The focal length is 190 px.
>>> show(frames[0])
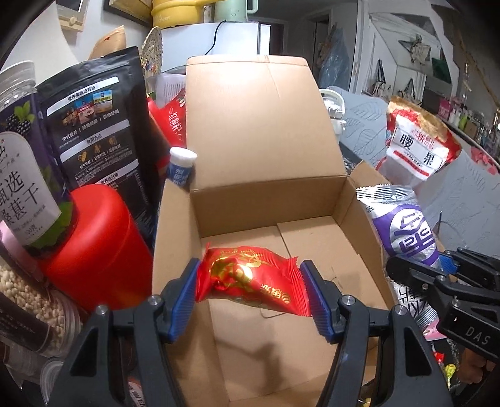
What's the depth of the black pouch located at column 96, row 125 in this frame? 0.134 metres
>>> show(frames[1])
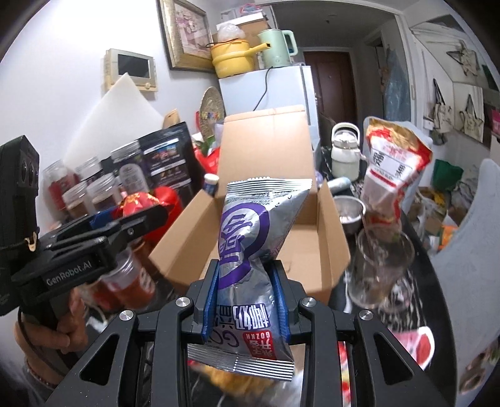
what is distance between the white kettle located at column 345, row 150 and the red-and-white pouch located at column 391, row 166 0.257 metres
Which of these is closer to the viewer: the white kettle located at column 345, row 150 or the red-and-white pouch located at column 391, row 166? The red-and-white pouch
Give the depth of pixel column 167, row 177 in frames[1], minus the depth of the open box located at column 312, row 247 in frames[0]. 0.148 metres
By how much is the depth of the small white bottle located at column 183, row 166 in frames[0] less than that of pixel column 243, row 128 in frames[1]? 0.273 metres
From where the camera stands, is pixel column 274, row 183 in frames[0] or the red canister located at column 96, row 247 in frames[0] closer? The red canister located at column 96, row 247 in frames[0]
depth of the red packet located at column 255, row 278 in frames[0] 0.094 metres
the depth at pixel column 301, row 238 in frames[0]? 0.284 metres
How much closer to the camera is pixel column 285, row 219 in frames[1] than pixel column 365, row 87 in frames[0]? 1.231 metres
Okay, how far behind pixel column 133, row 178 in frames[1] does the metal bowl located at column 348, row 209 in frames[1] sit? 0.109 metres
